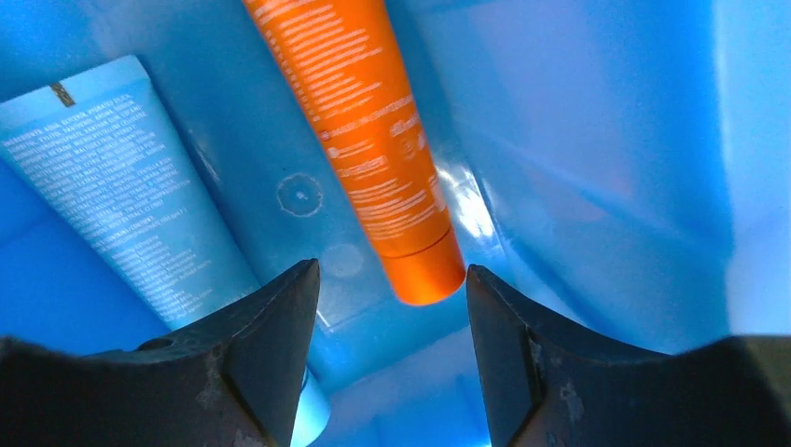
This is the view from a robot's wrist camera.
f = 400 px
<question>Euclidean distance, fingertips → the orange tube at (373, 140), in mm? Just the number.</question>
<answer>54</answer>
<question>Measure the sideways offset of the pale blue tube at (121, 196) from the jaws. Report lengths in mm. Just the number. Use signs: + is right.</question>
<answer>-82</answer>
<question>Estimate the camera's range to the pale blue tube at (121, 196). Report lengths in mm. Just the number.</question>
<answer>123</answer>
